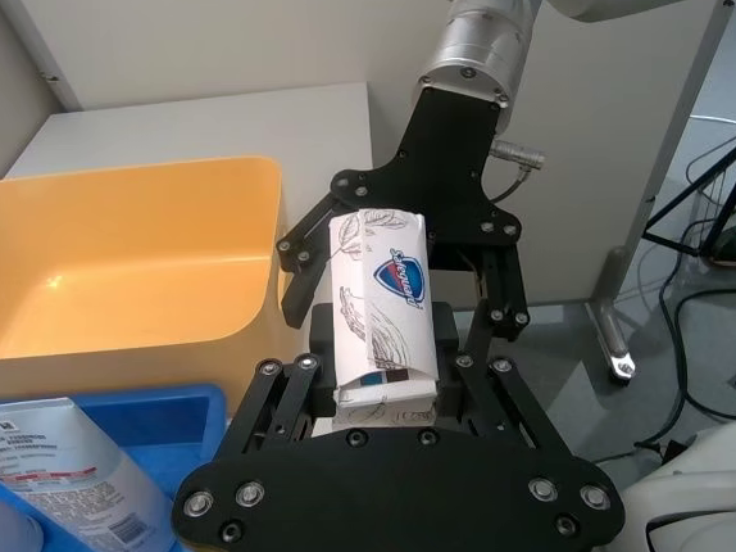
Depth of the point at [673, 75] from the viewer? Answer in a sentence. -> From the lens, the point at [673, 75] is about 83.6 cm away.
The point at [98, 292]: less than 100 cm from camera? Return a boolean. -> True
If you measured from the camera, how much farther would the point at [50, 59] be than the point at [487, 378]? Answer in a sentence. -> Along the optical axis, the point at [50, 59] lies beyond the point at [487, 378] by 54.8 cm.
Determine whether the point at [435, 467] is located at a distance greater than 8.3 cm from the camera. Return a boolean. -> True
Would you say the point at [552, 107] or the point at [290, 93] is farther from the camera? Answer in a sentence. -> Of the two, the point at [552, 107] and the point at [290, 93], the farther is the point at [552, 107].
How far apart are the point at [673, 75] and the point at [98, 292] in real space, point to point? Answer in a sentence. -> The segment joining the point at [673, 75] and the point at [98, 292] has a length of 92.1 cm.
